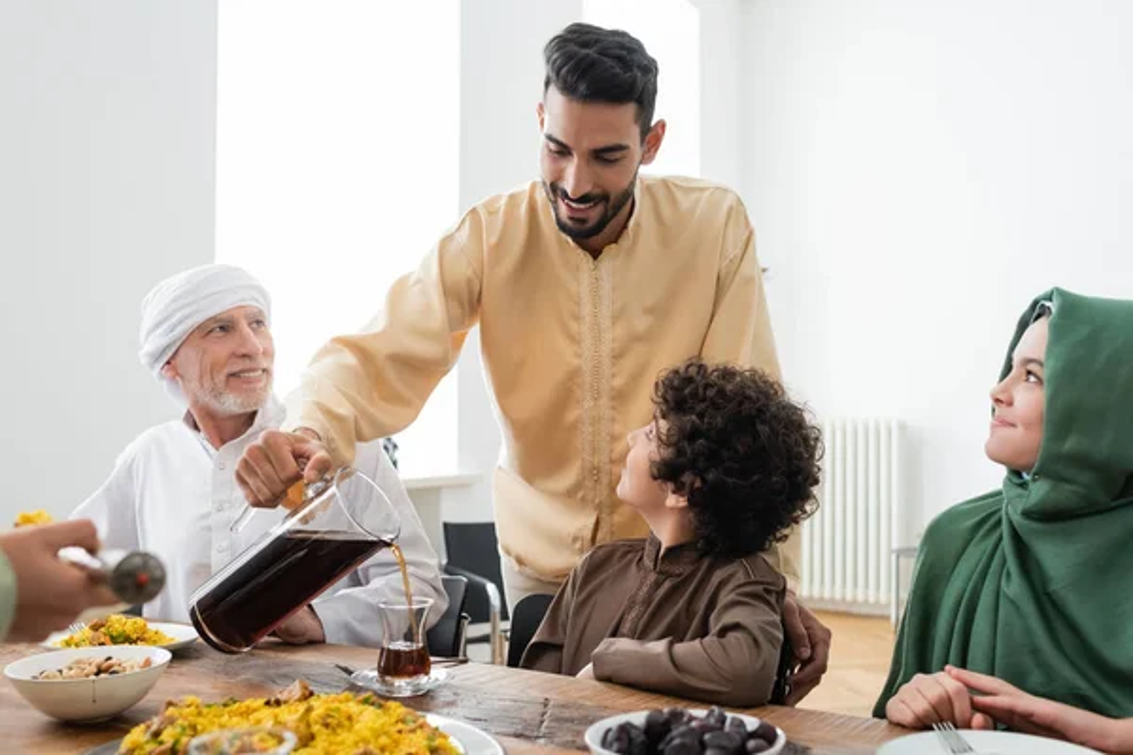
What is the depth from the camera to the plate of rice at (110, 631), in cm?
178.4
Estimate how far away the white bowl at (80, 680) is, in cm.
138.9
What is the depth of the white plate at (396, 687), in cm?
157.5
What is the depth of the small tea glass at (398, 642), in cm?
155.1
